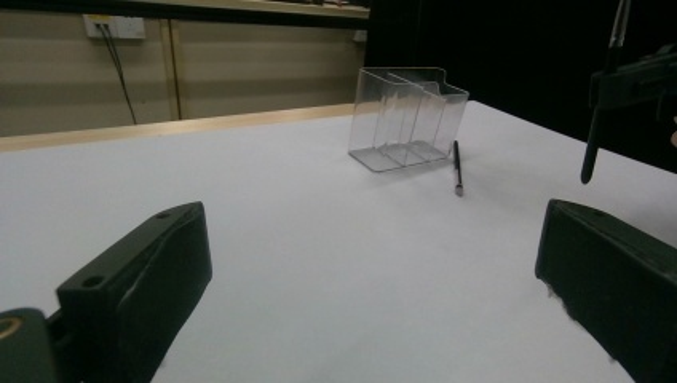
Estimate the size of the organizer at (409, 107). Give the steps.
True size ≈ 12.4 cm
Edge pixels: (403, 167), (415, 67)
Size in the image = √((415 − 403)² + (167 − 67)²) = 101 px
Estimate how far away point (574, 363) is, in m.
0.207
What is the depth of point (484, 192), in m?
0.382
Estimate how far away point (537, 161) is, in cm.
48.0
